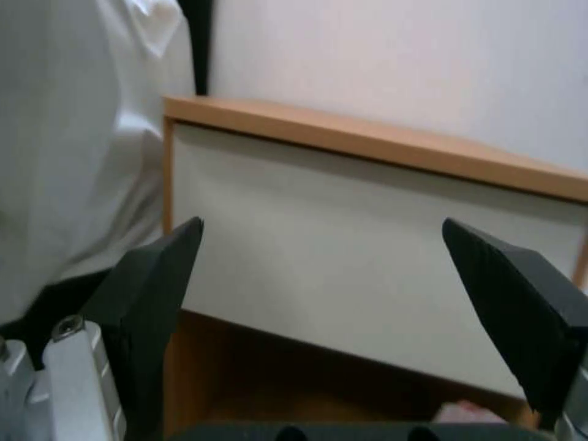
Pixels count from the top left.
Estimate how far the surface at [212, 154] lies from the surface at [35, 259] in the physical scene. Answer in inches.
Measured in 3D, the distance from the surface at [35, 259] to the surface at [212, 154] is 6.0 in.
Which is further off, the surface at [69, 130] or the surface at [188, 405]?
Of the surface at [69, 130] and the surface at [188, 405], the one sitting further away is the surface at [188, 405].
What's the camera's distance to the surface at [481, 181] (inches)?
The surface at [481, 181] has a depth from the camera of 9.1 in.
what depth is the surface at [212, 154] at
Answer in inches.
The camera is separated from the surface at [212, 154] by 10.2 in.
depth of the surface at [35, 259]
Answer in inches.
The depth at the surface at [35, 259] is 9.3 in.
Estimate the distance between the camera and the surface at [81, 412]. Answer in inches.
The z-distance from the camera to the surface at [81, 412] is 2.3 in.
From where this photo was taken, how far away is the surface at [398, 408] (inches)?
As far as I can tell, the surface at [398, 408] is 21.1 in from the camera.
The surface at [188, 405] from the surface at [69, 130], distance (inches)?
The vector from the surface at [188, 405] to the surface at [69, 130] has a length of 11.4 in.
